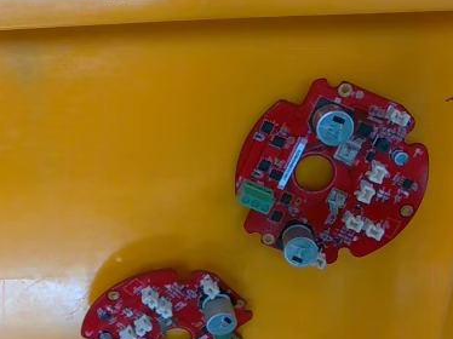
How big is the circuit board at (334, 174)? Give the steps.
Real size ≈ 9.1 cm
Edge pixels: (248, 138), (417, 210)
Size in the image = √((417 - 248)² + (210 - 138)²) = 184 px
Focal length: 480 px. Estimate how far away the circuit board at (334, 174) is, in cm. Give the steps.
Distance from the camera = focal length × real size / size in the image = 480 × 9.1 / 184 = 23.7 cm
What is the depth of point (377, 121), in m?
0.220
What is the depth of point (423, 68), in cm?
22.3
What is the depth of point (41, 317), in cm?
27.0
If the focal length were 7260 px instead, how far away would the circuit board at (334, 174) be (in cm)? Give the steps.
Distance from the camera = focal length × real size / size in the image = 7260 × 9.1 / 184 = 359.1 cm
